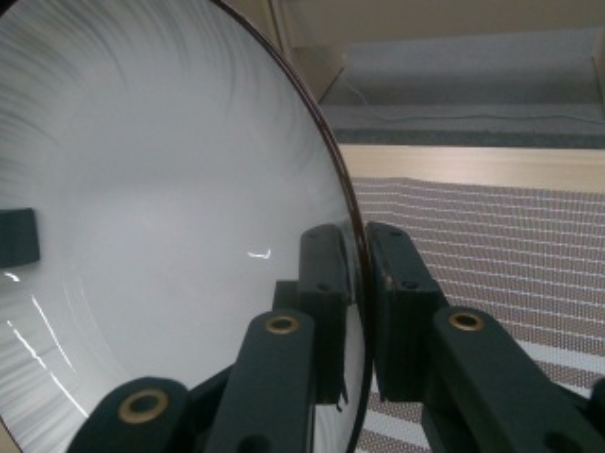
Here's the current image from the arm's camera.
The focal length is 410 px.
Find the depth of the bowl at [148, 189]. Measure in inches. That's 6.4in.
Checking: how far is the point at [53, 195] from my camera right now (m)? Roughly 0.173m.
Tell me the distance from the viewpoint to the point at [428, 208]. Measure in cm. The depth is 36.1cm.
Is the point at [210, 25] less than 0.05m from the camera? No.
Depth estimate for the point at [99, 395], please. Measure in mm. Around 176mm.
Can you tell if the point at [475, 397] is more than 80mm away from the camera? No.
